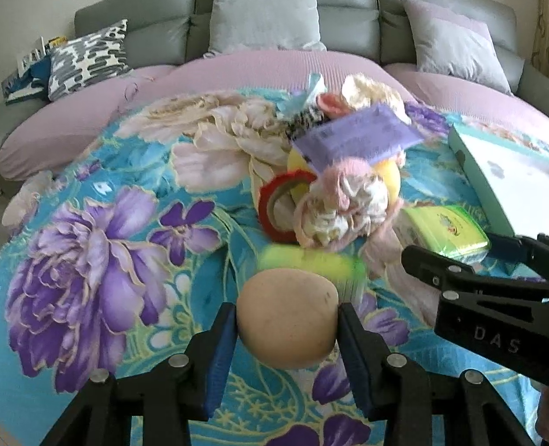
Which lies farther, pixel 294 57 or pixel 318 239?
pixel 294 57

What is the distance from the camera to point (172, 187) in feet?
0.859

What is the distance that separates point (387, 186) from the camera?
207 millimetres

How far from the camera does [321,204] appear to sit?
163 millimetres

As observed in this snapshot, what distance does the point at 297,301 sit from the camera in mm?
110

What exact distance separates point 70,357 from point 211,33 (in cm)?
101.6

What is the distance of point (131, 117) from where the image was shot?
41.2cm

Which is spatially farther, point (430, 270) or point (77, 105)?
point (77, 105)

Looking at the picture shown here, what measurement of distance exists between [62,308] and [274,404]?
179 millimetres

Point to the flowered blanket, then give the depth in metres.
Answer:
[100,220], 0.232 metres

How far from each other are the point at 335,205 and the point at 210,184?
14.9 cm

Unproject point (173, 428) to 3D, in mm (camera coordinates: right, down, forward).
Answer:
(-24, 47, 46)

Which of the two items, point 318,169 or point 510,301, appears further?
point 318,169

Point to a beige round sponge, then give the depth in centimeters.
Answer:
(287, 317), 10.6 centimeters

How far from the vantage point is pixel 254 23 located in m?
0.740

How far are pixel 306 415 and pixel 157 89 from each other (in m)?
0.721

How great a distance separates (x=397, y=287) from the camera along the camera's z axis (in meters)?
0.173

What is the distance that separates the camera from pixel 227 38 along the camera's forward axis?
0.754 meters

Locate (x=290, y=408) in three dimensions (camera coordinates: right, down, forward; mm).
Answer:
(8, 101, 123)
